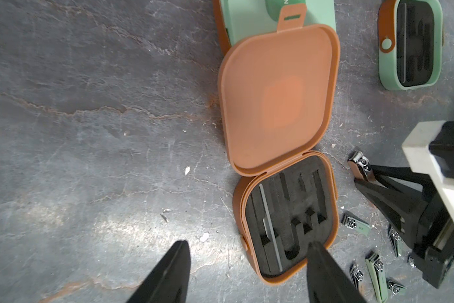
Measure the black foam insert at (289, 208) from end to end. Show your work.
Physical size ≈ 9.4 cm
Edges: (280, 171), (301, 259)
Size in the image = √((301 − 280)² + (259 − 171)²) = 90 px
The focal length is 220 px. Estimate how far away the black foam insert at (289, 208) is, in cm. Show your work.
Distance from the camera = focal length × physical size / size in the image = 220 × 9.4 / 90 = 23.0 cm
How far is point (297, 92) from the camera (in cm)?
18.1
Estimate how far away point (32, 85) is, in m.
0.136
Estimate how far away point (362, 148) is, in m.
0.276
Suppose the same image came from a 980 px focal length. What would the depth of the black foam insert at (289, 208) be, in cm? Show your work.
Distance from the camera = focal length × physical size / size in the image = 980 × 9.4 / 90 = 102.4 cm
